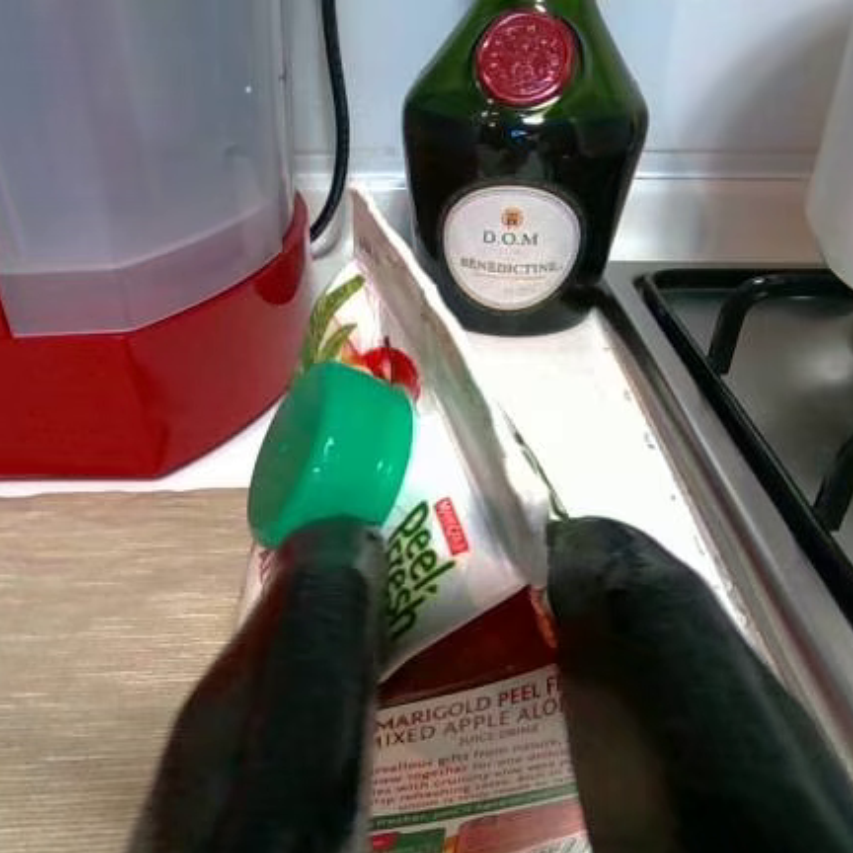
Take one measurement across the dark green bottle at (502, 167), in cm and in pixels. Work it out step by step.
Actual span ≈ 9.4 cm
Edges: (407, 167), (634, 167)
Apparent span = 634 - 407 = 227 px
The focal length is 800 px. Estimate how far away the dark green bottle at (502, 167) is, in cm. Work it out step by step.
Distance from the camera = focal length · actual span / apparent span = 800 · 9.4 / 227 = 33.1 cm
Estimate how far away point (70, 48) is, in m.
0.200
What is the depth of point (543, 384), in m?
0.329
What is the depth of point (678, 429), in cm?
28.3
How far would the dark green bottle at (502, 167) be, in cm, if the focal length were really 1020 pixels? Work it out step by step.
Distance from the camera = focal length · actual span / apparent span = 1020 · 9.4 / 227 = 42.2 cm
